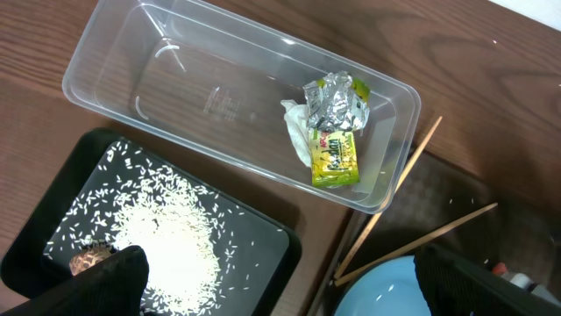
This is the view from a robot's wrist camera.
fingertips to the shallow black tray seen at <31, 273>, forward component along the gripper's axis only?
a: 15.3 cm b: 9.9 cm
a
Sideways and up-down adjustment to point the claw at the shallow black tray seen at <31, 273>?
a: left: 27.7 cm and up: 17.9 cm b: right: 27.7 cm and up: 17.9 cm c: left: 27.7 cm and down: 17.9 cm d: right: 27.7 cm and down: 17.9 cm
c
